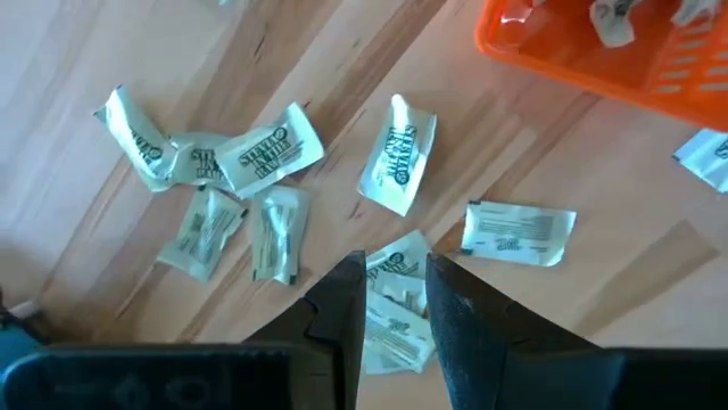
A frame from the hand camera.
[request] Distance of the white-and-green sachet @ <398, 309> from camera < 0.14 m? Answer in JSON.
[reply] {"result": false}
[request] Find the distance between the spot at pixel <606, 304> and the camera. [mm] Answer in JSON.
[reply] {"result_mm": 225}
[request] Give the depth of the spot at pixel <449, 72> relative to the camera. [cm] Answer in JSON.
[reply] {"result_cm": 20.4}
